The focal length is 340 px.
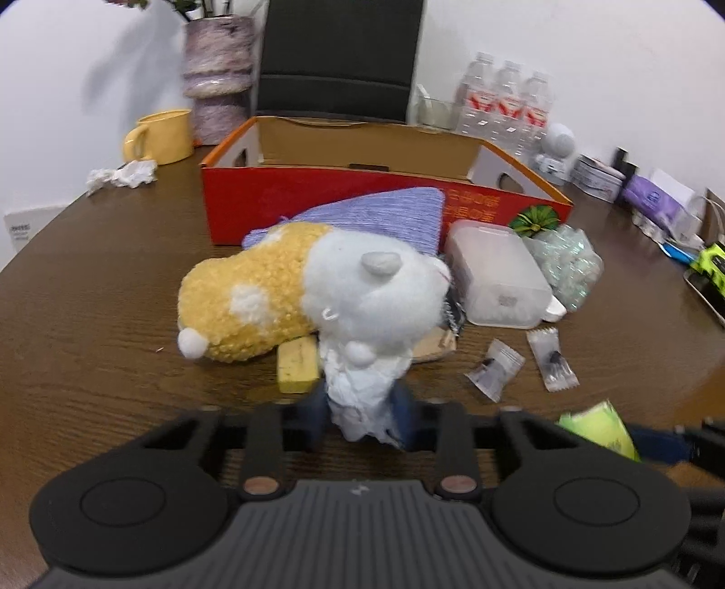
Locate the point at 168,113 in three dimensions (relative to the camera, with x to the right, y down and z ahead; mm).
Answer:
(-334, -331, 449)

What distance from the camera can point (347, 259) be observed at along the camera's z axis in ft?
0.467

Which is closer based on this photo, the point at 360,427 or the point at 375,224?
the point at 360,427

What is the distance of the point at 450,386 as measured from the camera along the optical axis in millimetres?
187

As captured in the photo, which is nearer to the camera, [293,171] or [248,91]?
[293,171]

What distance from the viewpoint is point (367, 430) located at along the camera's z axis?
0.139m

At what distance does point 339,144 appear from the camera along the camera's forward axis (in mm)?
431

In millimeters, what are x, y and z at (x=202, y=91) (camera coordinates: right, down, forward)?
(-264, -354, 437)

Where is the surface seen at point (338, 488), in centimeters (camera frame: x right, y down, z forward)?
(-0.4, 3.6, 5.9)

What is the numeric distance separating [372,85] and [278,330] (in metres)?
0.481

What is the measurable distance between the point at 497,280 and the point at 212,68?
53.6 centimetres

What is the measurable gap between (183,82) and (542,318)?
0.637 metres

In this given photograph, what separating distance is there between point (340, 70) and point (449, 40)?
25.2 centimetres

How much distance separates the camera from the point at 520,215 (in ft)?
0.893

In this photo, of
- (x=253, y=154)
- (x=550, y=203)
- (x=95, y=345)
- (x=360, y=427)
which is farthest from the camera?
(x=253, y=154)

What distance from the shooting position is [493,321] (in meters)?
0.227

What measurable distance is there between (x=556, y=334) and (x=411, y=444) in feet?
0.579

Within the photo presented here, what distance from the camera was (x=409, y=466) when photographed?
14.8cm

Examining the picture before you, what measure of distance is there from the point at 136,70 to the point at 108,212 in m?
0.471

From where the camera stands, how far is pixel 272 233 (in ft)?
0.578

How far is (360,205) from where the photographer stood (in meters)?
0.215

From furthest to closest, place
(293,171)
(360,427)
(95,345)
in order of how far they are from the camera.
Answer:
1. (293,171)
2. (95,345)
3. (360,427)

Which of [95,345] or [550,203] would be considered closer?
[95,345]
